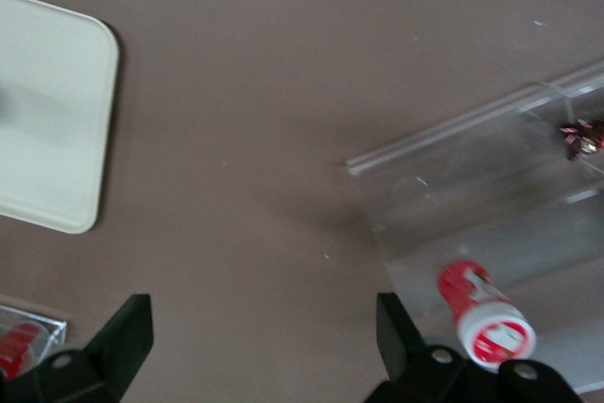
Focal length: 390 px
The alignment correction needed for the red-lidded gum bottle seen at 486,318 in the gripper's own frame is 0.166 m to the right and 0.089 m down.
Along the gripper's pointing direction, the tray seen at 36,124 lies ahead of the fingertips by 0.302 m.
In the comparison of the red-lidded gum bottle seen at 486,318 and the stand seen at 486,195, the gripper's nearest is the red-lidded gum bottle.
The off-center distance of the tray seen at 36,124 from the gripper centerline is 0.291 m to the left.
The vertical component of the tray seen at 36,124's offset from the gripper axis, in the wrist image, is 0.062 m up.
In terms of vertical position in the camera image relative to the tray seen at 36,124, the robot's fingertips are further down.
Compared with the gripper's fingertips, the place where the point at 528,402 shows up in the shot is lower.
